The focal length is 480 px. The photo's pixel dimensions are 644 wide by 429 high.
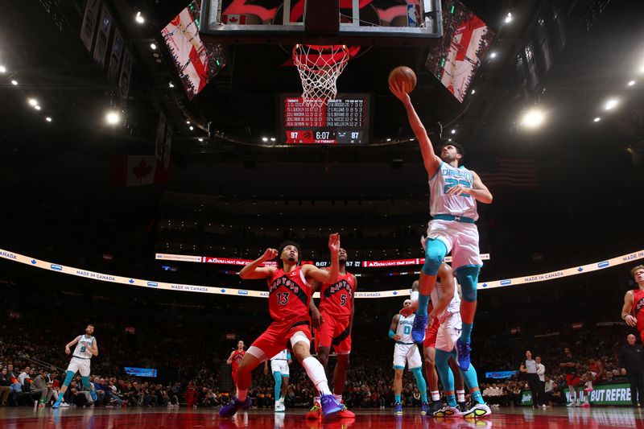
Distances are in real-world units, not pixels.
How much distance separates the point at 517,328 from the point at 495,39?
80.4 feet

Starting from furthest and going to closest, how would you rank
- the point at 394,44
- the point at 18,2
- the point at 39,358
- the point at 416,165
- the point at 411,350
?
the point at 416,165, the point at 39,358, the point at 18,2, the point at 411,350, the point at 394,44

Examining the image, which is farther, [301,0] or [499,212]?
[499,212]

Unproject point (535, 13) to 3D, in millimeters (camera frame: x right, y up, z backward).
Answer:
(6129, 5771, -13828)

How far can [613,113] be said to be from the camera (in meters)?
20.7

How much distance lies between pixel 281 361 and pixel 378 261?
21.7 m

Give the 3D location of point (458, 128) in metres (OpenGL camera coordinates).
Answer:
(5.61, 3.54, -19.81)

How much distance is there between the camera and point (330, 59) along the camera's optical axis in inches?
448

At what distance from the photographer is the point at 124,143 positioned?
25.3 meters

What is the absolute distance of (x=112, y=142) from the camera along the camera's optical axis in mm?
25172

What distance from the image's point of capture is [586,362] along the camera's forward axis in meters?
23.9

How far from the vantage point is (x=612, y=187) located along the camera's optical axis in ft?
96.6

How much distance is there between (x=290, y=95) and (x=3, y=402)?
11664 millimetres

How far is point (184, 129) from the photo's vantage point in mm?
19906

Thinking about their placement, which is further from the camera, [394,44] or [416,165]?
[416,165]

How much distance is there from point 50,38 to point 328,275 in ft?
47.4

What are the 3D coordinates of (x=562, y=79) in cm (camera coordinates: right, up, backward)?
(849, 478, -1703)

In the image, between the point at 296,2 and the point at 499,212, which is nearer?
the point at 296,2

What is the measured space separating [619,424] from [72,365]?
1134cm

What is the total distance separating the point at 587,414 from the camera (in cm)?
800

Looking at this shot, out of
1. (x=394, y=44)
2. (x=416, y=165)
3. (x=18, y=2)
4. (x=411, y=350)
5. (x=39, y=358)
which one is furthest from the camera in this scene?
(x=416, y=165)

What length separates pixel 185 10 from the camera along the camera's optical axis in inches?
512

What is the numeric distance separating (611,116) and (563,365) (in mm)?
11543
